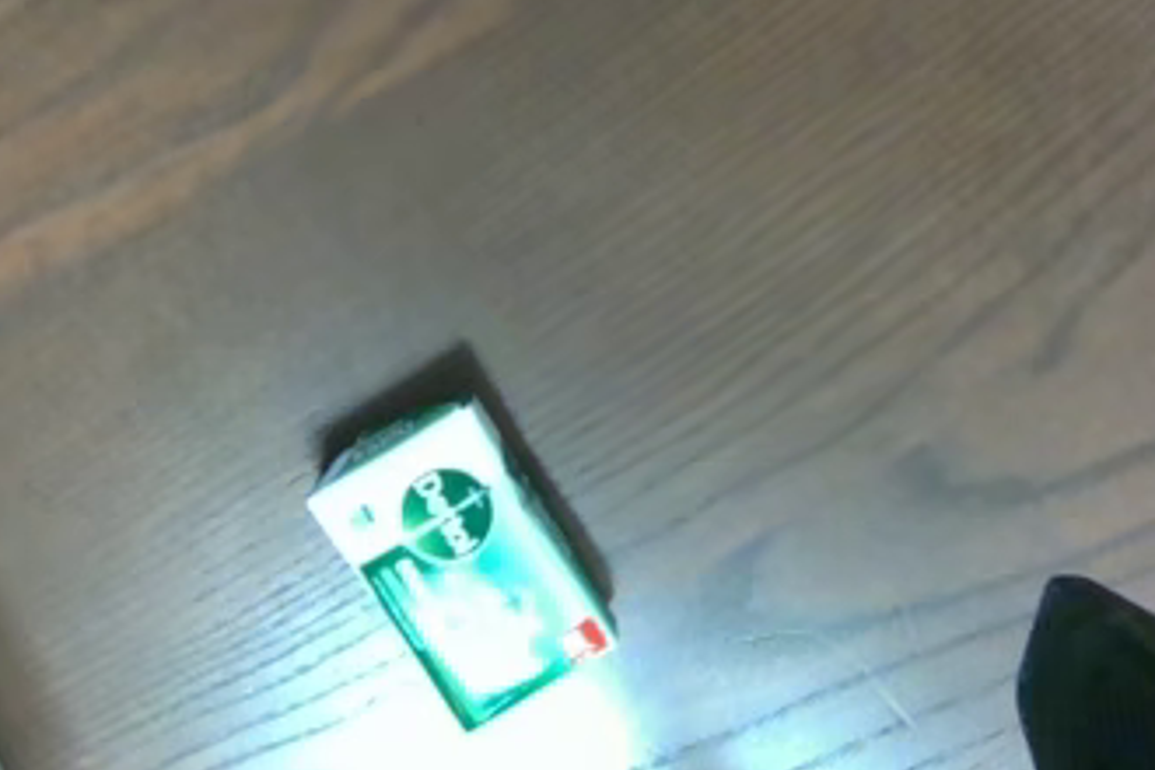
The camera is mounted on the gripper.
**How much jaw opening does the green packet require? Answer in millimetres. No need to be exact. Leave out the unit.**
55

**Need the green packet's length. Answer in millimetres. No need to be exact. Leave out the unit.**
88

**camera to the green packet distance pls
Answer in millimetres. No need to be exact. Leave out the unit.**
327

